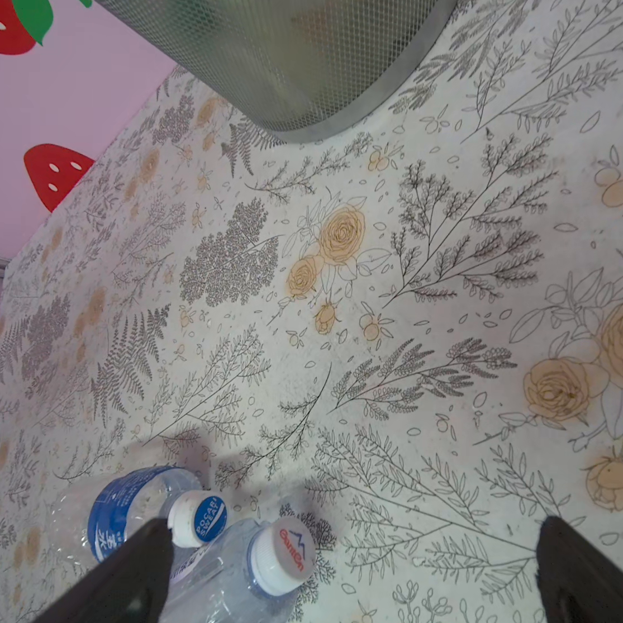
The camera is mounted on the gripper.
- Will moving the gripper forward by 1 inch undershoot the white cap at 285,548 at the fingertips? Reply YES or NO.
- YES
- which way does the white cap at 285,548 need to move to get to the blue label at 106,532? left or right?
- left
